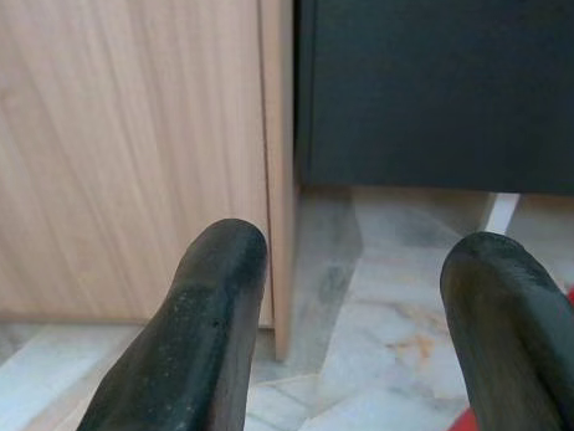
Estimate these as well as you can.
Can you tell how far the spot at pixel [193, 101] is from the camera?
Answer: 0.488 meters
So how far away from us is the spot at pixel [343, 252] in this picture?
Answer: 0.966 meters
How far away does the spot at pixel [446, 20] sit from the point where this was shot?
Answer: 0.581 meters
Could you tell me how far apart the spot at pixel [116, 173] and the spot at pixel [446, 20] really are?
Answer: 0.408 meters
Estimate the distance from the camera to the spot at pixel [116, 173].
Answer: 0.554 meters
